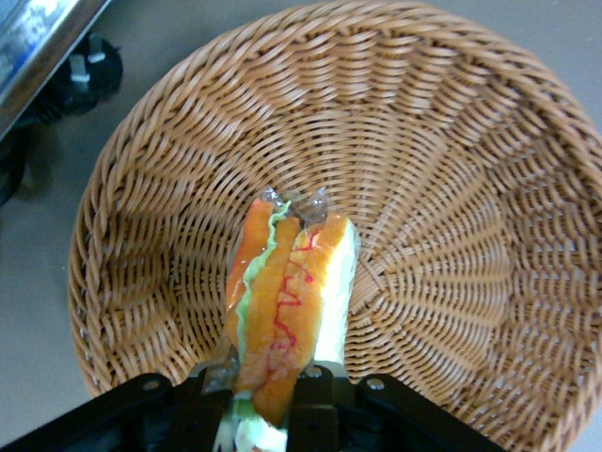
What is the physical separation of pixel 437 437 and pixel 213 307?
0.523 ft

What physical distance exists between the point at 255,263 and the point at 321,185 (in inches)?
3.34

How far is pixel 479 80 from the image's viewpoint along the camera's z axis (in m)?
0.186

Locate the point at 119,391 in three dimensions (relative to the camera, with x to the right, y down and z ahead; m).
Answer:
(-0.054, 0.047, 0.107)

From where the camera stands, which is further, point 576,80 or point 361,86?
point 576,80

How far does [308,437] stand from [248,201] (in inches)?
5.92

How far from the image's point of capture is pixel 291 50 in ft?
0.581

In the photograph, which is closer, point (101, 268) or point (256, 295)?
point (256, 295)

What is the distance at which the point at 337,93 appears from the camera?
0.689ft

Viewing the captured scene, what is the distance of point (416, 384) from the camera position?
23.7 cm

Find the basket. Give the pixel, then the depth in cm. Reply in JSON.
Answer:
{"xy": [451, 188], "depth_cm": 22.1}

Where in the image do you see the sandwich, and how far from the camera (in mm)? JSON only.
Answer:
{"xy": [287, 293], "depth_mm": 134}

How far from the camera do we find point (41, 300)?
0.752 ft

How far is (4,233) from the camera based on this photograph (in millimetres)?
222

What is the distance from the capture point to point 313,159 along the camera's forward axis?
0.215 meters

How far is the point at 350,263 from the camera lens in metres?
0.164

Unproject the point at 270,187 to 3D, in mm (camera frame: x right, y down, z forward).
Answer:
(-20, -25, 216)

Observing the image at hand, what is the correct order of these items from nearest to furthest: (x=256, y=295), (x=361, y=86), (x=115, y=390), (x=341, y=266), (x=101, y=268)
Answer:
(x=115, y=390) → (x=256, y=295) → (x=341, y=266) → (x=101, y=268) → (x=361, y=86)

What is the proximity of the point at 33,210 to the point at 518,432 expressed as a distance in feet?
1.049
